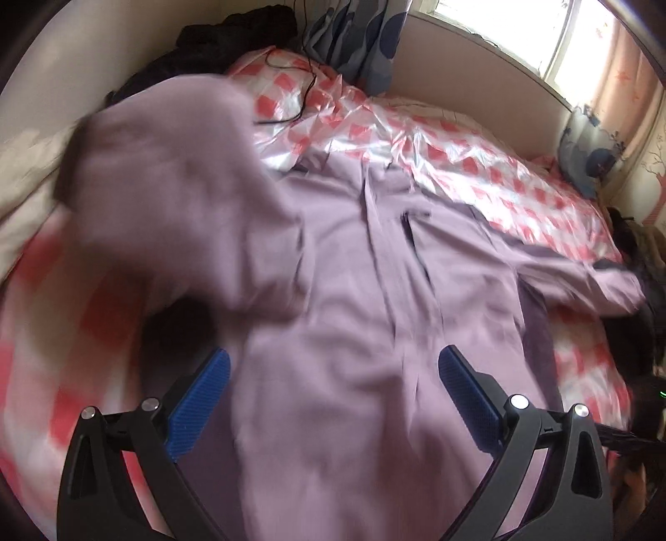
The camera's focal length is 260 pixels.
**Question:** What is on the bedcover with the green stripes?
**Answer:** The bedcover has red and white checks, with a jacket on it.

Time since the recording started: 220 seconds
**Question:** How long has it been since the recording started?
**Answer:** It has been 220 seconds since the recording started.

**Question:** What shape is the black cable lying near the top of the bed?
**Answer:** Thin and curved

**Question:** What distance is the point at x=394, y=321 from the camera at? Roughly is fine.
**Answer:** 28 cm

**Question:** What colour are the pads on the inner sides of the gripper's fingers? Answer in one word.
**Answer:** Blue

